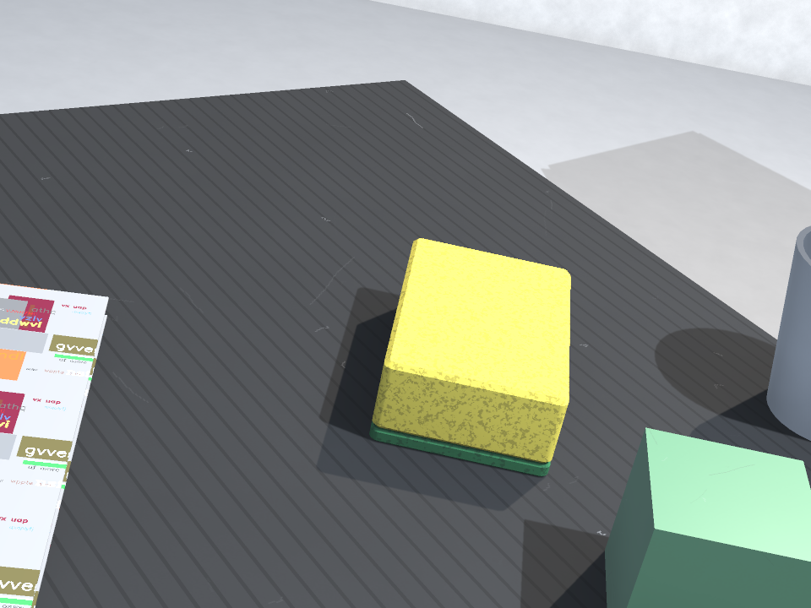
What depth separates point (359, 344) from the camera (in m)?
0.607

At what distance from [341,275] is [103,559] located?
0.232 metres

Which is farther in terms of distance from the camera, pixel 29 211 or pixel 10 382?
pixel 29 211

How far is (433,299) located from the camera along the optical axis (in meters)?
0.578

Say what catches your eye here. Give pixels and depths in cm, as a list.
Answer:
- sponge [477,359]: 54.3 cm

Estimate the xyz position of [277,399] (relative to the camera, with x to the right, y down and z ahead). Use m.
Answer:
(-0.052, 0.039, 0.560)

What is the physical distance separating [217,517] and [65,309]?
0.432 ft

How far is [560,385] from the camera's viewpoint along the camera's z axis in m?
0.538

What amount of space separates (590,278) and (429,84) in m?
2.306

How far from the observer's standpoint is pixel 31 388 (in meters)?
0.519

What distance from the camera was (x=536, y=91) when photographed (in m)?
3.042

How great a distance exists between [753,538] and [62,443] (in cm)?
24.3

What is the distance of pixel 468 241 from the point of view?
0.714 metres

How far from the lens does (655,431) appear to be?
48.5 centimetres

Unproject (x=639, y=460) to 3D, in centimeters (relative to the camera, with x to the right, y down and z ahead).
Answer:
(8.3, 5.5, 48.5)

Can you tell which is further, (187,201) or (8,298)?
(187,201)

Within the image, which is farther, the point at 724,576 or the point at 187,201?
the point at 187,201

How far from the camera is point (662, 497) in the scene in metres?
0.452
